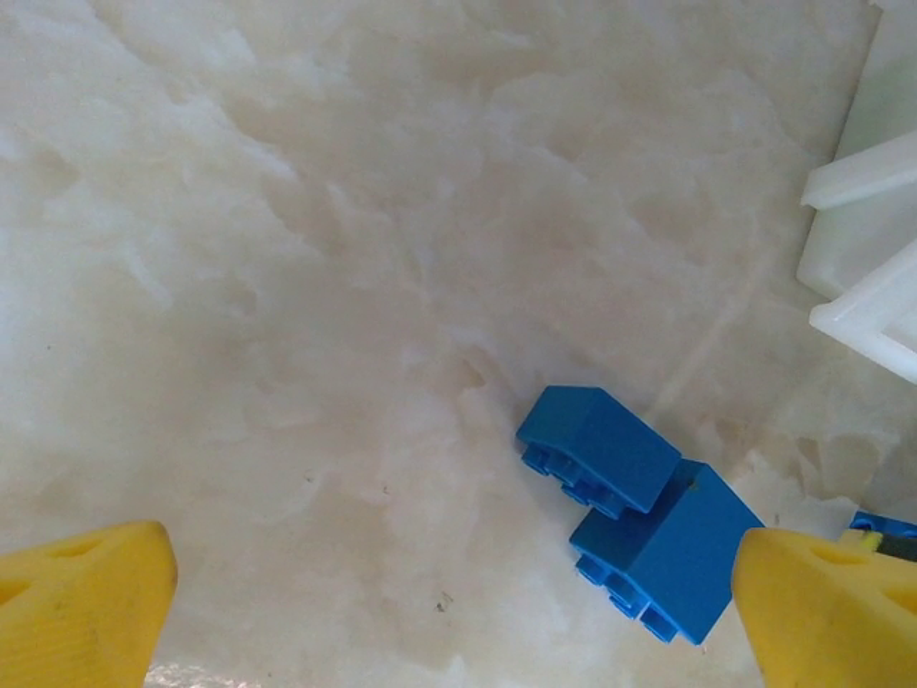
end effector to the small blue brick @ (612, 462) axial (millimetres) = 49
lateral correction for the blue lego @ (864, 522) = right
the small blue brick @ (612, 462) side-to-side offset (millimetres) = 41 right
